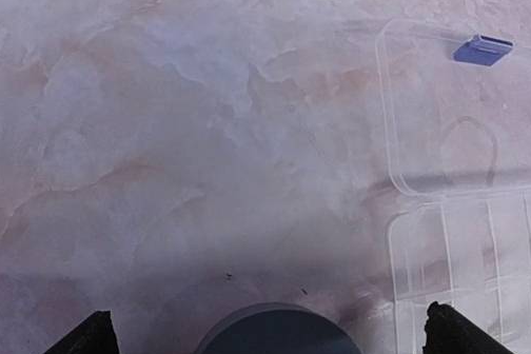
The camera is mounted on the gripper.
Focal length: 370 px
### In the camera view, which side of the blue latch at [484, 51], left or right, faces toward the gripper?
left

### If the photo were flipped vertically, which side would the blue latch at [484, 51] be on, right or left?
right

### Reading the photo row by row from the bottom, which of the blue latch at [484, 51] or the dark round cap at [273, 353] would you reach first?
the dark round cap

### If a flash went off at the camera, which object would its light reach first, the dark round cap at [273, 353] or the blue latch at [484, 51]?
the dark round cap

